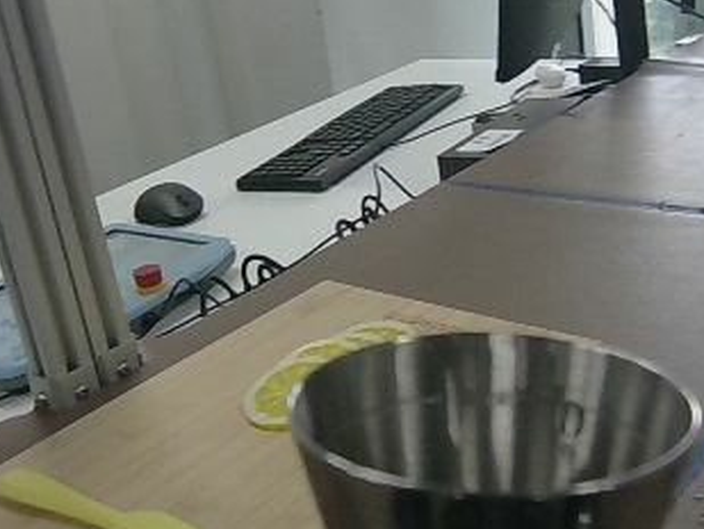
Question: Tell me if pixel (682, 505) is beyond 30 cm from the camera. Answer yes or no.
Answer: yes

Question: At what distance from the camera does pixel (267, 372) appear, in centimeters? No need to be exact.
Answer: about 64 cm

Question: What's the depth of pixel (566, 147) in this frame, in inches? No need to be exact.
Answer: about 40 in

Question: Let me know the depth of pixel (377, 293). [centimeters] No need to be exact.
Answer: about 74 cm

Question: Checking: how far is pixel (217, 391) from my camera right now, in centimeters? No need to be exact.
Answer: about 65 cm

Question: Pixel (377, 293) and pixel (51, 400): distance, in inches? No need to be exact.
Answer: about 9 in

